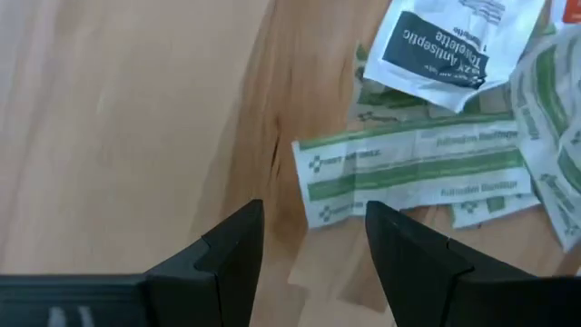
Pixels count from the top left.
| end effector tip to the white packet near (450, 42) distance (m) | 0.079 |
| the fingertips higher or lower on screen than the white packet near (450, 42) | lower |
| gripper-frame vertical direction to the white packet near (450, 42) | up |
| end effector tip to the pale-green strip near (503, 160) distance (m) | 0.075 |
